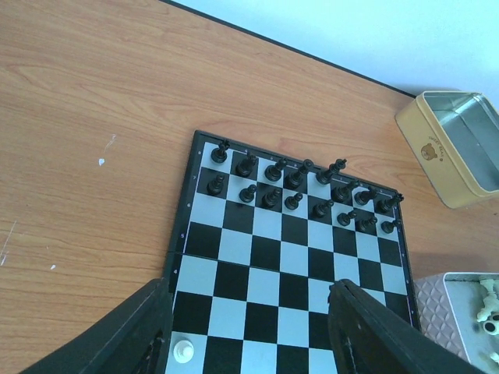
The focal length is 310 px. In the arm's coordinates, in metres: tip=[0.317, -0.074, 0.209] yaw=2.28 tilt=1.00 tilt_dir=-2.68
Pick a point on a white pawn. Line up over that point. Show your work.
White pawn: at (184, 348)
Going straight down, the gripper lands at: (170, 337)
Error right in the image ≈ 0.011 m
Error up in the image ≈ -0.008 m
Image right, in the arm's axes = (cos(yaw), sin(yaw)) = (cos(2.28), sin(2.28)) = (-0.651, 0.759)
Image up, in the arm's axes = (-sin(yaw), cos(yaw)) = (-0.759, -0.651)
Move = error right × image right + error up × image up = 0.011 × (-0.651, 0.759) + (-0.008) × (-0.759, -0.651) = (-0.001, 0.014) m
New position = tip + move = (0.317, -0.074) + (-0.001, 0.014) = (0.316, -0.060) m
Distance to move = √((-0.001)² + 0.014²) = 0.014 m
Lined up to begin with (within 0.02 m)? 0.014 < 0.02, so yes
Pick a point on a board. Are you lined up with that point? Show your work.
Board: at (252, 269)
Going straight down, the gripper lands at: (170, 337)
Error right in the image ≈ 0.069 m
Error up in the image ≈ 0.061 m
Image right, in the arm's axes = (cos(yaw), sin(yaw)) = (cos(2.28), sin(2.28)) = (-0.651, 0.759)
Image up, in the arm's axes = (-sin(yaw), cos(yaw)) = (-0.759, -0.651)
Move = error right × image right + error up × image up = 0.069 × (-0.651, 0.759) + 0.061 × (-0.759, -0.651) = (-0.091, 0.013) m
New position = tip + move = (0.317, -0.074) + (-0.091, 0.013) = (0.226, -0.061) m
Distance to move = √((-0.091)² + 0.013²) = 0.092 m
Lined up (within 0.02 m)? 0.092 ≥ 0.02, so no
